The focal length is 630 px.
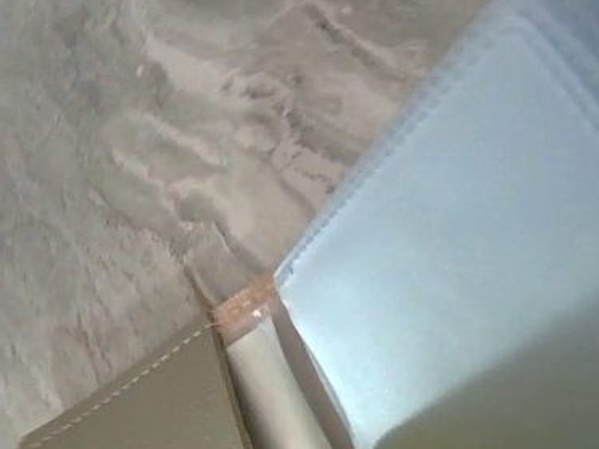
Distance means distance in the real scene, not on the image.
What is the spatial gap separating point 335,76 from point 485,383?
2.35 inches

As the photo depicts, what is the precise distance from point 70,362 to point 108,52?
0.07m

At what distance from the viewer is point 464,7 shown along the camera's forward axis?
10.0 centimetres

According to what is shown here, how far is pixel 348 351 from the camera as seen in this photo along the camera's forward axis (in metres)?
0.10

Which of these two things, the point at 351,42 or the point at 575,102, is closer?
the point at 575,102

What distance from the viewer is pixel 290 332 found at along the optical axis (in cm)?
11.1

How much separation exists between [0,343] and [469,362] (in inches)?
4.95

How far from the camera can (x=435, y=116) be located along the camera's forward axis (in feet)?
0.30

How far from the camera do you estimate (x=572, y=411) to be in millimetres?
73

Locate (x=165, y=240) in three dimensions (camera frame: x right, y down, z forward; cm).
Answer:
(-2.7, 0.3, 13.2)

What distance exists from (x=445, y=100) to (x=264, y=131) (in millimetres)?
41

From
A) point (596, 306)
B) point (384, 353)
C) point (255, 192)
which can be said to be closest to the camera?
point (596, 306)

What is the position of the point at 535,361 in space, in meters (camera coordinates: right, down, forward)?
(0.030, 0.017, 0.077)

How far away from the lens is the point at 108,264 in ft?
0.46

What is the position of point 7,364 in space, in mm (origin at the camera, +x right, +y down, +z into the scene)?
(-72, 35, 159)

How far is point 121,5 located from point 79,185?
0.04 meters

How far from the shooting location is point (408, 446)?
0.294 ft

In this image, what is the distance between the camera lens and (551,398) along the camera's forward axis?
0.07 metres

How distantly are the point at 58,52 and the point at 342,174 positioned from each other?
3.67 inches

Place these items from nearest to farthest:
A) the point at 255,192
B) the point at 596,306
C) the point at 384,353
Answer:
the point at 596,306 < the point at 384,353 < the point at 255,192

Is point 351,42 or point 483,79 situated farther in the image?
point 351,42

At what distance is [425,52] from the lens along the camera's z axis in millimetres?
103

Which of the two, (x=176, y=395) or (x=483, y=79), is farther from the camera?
(x=176, y=395)
